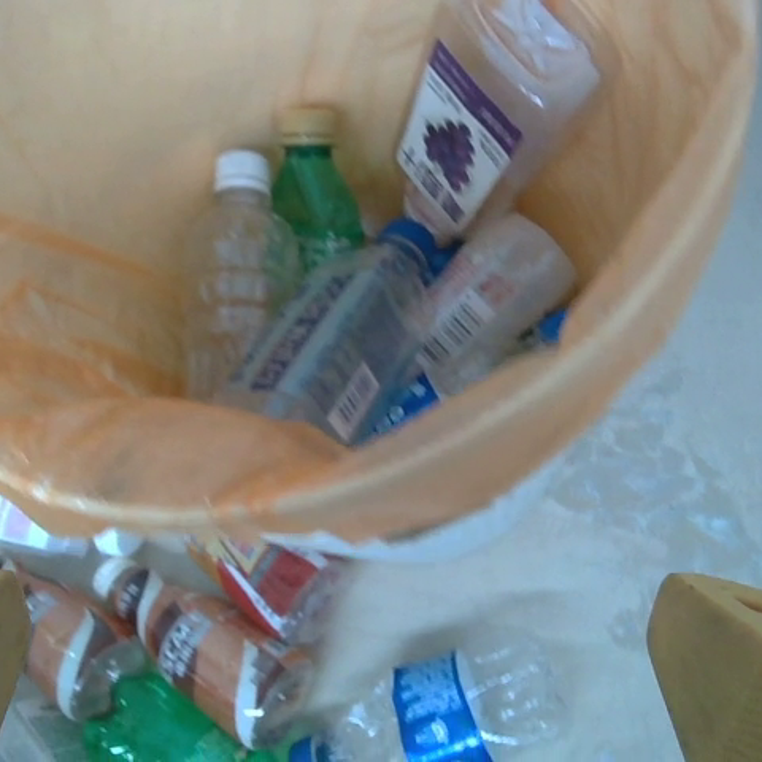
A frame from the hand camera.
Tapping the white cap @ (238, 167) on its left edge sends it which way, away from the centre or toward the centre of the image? Toward the centre.
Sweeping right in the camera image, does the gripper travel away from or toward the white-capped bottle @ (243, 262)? Away from.
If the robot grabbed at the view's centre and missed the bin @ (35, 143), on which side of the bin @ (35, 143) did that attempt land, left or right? Right.
